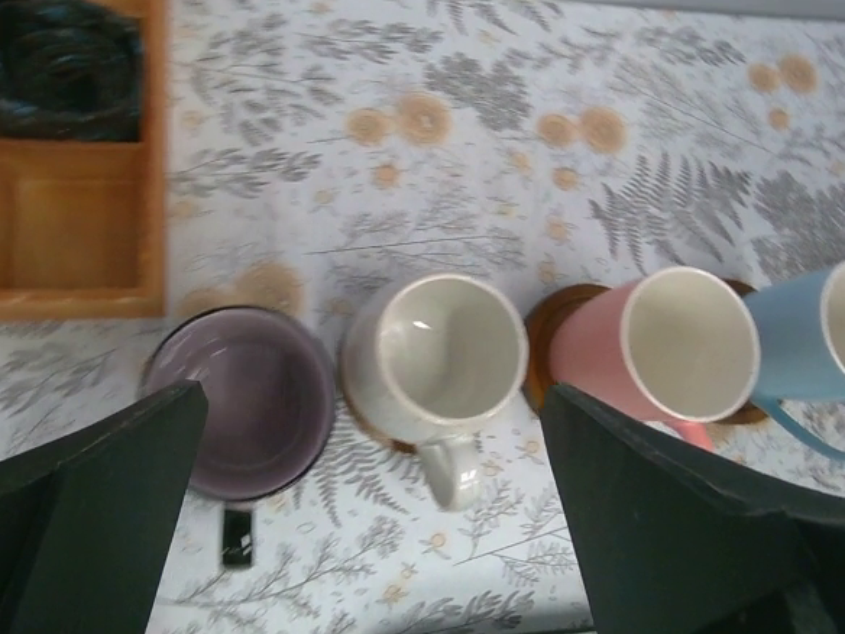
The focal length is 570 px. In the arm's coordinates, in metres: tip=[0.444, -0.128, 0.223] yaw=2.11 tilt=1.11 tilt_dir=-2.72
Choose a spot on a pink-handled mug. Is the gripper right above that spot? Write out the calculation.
Pink-handled mug: pixel (663, 348)
Spot straight below the gripper: (317, 418)
Error right in the image: about 0.222 m
Error up in the image: about 0.048 m
Image right, in the arm's axes = (cos(yaw), sin(yaw)) = (cos(2.11), sin(2.11)) = (-0.513, 0.858)
Image up, in the arm's axes = (-sin(yaw), cos(yaw)) = (-0.858, -0.513)
Move = error right * image right + error up * image up = 0.222 * (-0.513, 0.858) + 0.048 * (-0.858, -0.513) = (-0.155, 0.166) m
New position = tip + move = (0.444, -0.128) + (-0.155, 0.166) = (0.289, 0.038) m
Length of the move = sqrt((-0.155)^2 + 0.166^2) = 0.227 m
Lined up (within 0.02 m)? 0.227 >= 0.02, so no
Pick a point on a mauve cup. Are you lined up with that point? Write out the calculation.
Mauve cup: pixel (264, 374)
Spot straight below the gripper: (317, 418)
Error right in the image: about -0.025 m
Error up in the image: about 0.029 m
Image right, in the arm's axes = (cos(yaw), sin(yaw)) = (cos(2.11), sin(2.11)) = (-0.513, 0.858)
Image up, in the arm's axes = (-sin(yaw), cos(yaw)) = (-0.858, -0.513)
Move = error right * image right + error up * image up = -0.025 * (-0.513, 0.858) + 0.029 * (-0.858, -0.513) = (-0.012, -0.036) m
New position = tip + move = (0.444, -0.128) + (-0.012, -0.036) = (0.432, -0.164) m
Length of the move = sqrt((-0.012)^2 + (-0.036)^2) = 0.038 m
Lined up (within 0.02 m)? 0.038 >= 0.02, so no
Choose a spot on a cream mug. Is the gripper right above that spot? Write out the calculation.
Cream mug: pixel (434, 351)
Spot straight below the gripper: (317, 418)
Error right in the image: about 0.082 m
Error up in the image: about 0.048 m
Image right, in the arm's axes = (cos(yaw), sin(yaw)) = (cos(2.11), sin(2.11)) = (-0.513, 0.858)
Image up, in the arm's axes = (-sin(yaw), cos(yaw)) = (-0.858, -0.513)
Move = error right * image right + error up * image up = 0.082 * (-0.513, 0.858) + 0.048 * (-0.858, -0.513) = (-0.083, 0.046) m
New position = tip + move = (0.444, -0.128) + (-0.083, 0.046) = (0.361, -0.082) m
Length of the move = sqrt((-0.083)^2 + 0.046^2) = 0.095 m
Lined up (within 0.02 m)? 0.095 >= 0.02, so no
